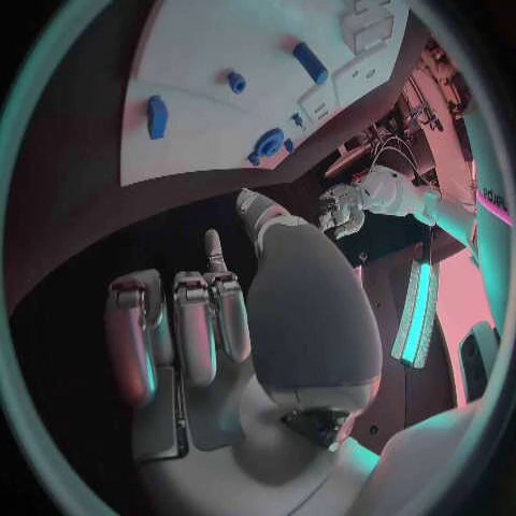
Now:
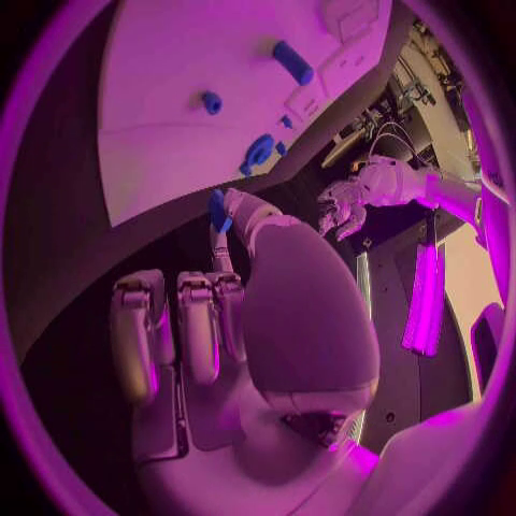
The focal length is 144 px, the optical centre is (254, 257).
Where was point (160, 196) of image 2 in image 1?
[172, 165]
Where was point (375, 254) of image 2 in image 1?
[369, 270]
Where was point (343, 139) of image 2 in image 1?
[348, 151]
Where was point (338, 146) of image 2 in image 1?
[342, 158]
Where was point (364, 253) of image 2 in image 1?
[360, 267]
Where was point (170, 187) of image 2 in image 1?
[182, 158]
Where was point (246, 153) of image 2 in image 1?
[257, 142]
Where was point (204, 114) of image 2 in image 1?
[227, 91]
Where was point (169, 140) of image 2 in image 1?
[191, 109]
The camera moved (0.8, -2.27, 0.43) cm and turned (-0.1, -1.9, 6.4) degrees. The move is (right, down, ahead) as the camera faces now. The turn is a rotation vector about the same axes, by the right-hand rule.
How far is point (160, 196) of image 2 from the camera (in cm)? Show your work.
Match in image 1: (172, 165)
Lens distortion: too large to triangulate
Estimated depth: about 16.0 cm
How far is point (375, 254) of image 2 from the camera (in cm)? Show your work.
Match in image 1: (369, 270)
Lens distortion: too large to triangulate
Estimated depth: about 205.7 cm
